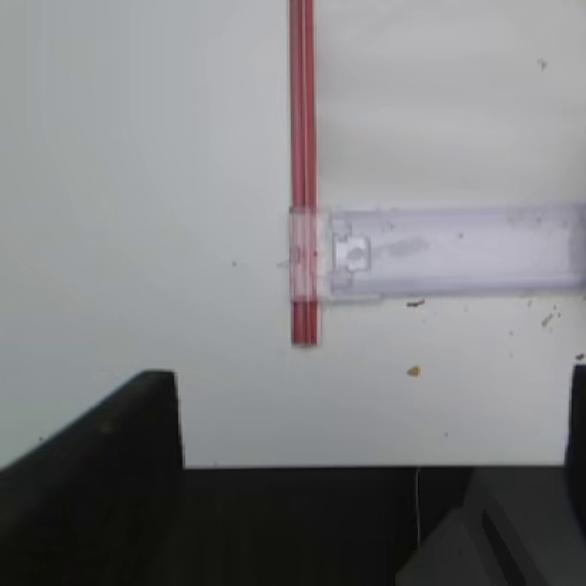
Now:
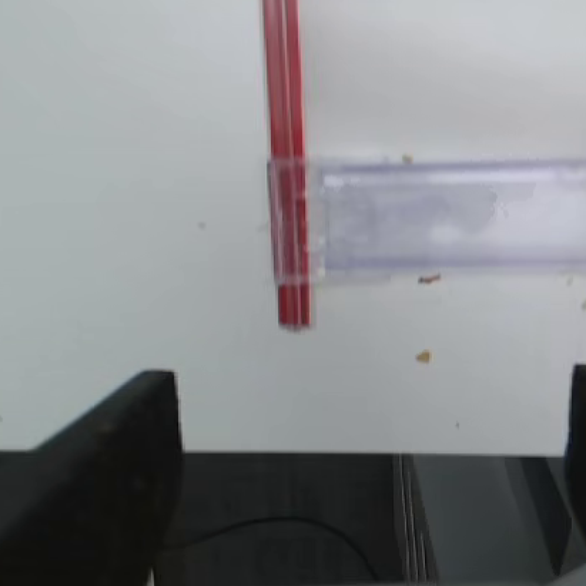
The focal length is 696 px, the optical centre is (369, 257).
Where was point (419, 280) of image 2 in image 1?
[407, 304]
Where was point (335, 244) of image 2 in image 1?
[340, 274]
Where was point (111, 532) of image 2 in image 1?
on the gripper
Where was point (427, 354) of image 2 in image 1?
[416, 369]
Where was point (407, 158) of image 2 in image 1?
[395, 209]
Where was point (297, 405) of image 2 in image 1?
[304, 421]
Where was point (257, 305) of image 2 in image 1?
[275, 328]
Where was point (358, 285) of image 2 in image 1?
[358, 309]
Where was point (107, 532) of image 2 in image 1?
on the gripper
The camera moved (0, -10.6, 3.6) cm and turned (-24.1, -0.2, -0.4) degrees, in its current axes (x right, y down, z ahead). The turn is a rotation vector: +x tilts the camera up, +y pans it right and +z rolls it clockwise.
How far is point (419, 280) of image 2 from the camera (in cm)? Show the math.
Same point in image 1: (407, 304)
Lens distortion: small
Without the rotation = (407, 304) rotated by (24.1, 0.2, 0.4) degrees = (413, 1)
Shift in y = 1 - 280 = -279 px
Pixels from centre = 1 - 257 = -256 px
Depth = (focal length × move down - pixels from centre × move ahead) / shift = (696 × (-10.6) - (-256) × 3.6) / (-279) = (-7377.6 - (-921.6)) / (-279) = -6456 / (-279) = 23.1 cm
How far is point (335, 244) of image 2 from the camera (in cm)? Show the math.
Same point in image 1: (340, 274)
Lens distortion: small
Without the rotation = (340, 274) rotated by (24.1, 0.2, 0.4) degrees = (341, -34)
Shift in y = -34 - 244 = -278 px
Pixels from centre = -34 - 257 = -291 px
Depth = (focal length × move down - pixels from centre × move ahead) / shift = (696 × (-10.6) - (-291) × 3.6) / (-278) = (-7377.6 - (-1047.6)) / (-278) = -6330 / (-278) = 22.8 cm
